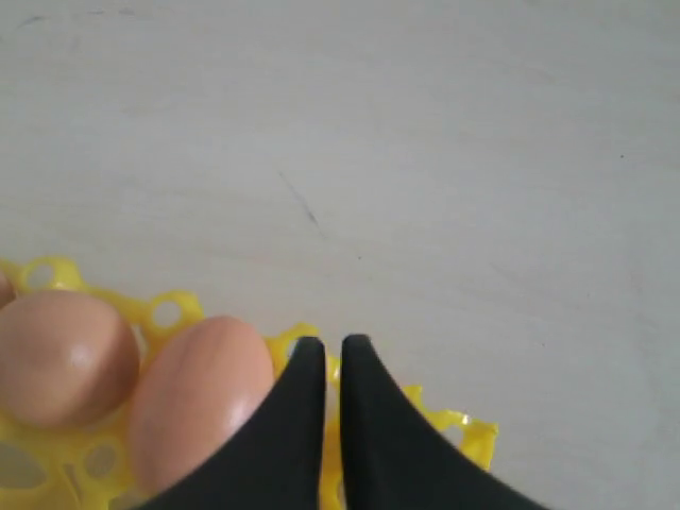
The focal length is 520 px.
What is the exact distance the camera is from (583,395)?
22.9cm

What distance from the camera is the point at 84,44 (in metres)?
0.29

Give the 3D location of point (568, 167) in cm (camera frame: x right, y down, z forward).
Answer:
(12.1, -3.4, 27.8)

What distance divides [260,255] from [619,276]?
17.2 cm

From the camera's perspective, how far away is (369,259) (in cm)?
24.8

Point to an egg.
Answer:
(198, 397)

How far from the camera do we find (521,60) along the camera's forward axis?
30.5 cm

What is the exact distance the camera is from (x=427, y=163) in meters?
0.27

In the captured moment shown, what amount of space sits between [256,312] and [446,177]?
4.64 inches

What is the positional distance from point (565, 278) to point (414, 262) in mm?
72

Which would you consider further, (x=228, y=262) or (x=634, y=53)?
(x=634, y=53)

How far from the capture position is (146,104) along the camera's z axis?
274 millimetres

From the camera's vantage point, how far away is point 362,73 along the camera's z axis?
0.29 meters

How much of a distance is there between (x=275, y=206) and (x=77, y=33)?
0.15m

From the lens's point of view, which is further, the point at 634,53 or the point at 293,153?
the point at 634,53

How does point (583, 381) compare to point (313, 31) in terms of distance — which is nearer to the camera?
point (583, 381)

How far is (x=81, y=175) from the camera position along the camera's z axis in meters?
0.26

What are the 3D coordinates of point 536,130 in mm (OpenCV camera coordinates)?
(107, -55, 286)
